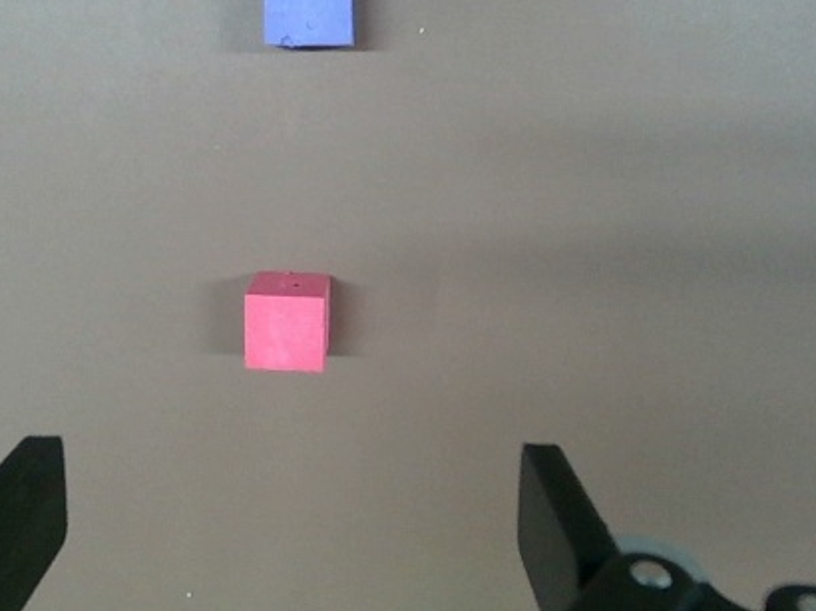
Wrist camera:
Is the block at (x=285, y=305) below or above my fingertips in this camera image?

above

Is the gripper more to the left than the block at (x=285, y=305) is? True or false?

false

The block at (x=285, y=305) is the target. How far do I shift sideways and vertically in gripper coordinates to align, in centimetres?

left 3.3 / down 5.6

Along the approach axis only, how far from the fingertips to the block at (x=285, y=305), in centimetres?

40.9

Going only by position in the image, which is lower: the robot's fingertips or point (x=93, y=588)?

point (x=93, y=588)

